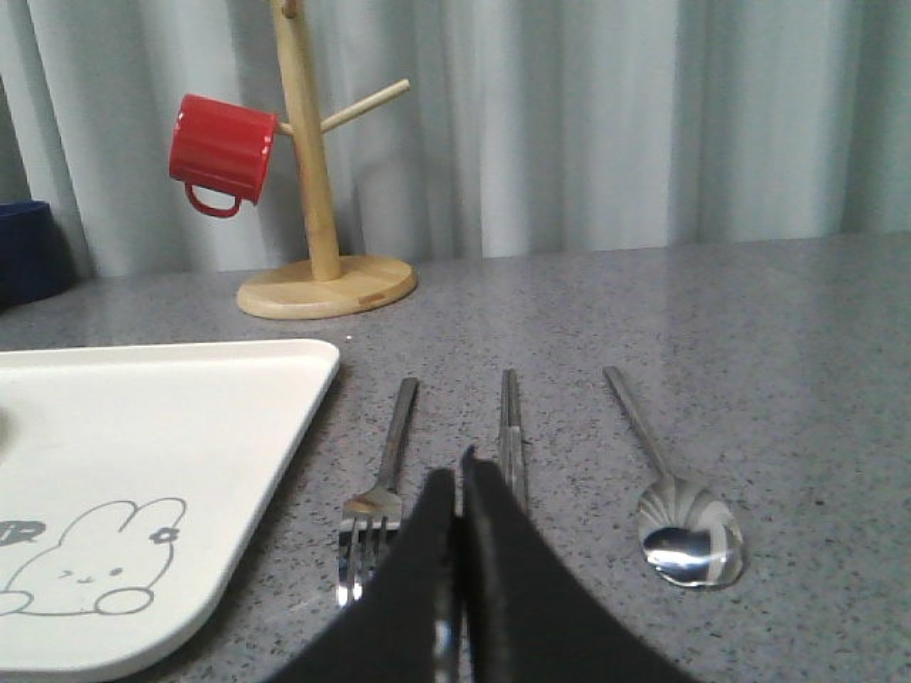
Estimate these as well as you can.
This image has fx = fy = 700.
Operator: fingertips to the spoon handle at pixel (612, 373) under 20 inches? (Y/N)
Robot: Y
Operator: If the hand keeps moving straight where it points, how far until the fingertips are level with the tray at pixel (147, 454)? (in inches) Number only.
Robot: 8.2
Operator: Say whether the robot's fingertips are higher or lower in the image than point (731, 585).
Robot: higher
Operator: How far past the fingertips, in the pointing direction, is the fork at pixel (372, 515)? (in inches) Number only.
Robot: 5.1
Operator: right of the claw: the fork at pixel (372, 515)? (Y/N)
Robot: N
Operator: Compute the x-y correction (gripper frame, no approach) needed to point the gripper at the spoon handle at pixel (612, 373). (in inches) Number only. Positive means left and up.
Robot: [-3.5, -3.9]
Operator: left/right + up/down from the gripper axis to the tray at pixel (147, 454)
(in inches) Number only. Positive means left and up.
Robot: [+6.2, -4.5]
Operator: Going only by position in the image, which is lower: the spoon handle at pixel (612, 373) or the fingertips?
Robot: the fingertips
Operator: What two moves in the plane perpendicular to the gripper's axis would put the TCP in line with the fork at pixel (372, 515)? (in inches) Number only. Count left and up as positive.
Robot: [+1.3, -3.6]
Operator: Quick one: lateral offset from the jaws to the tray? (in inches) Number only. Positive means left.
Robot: +6.2
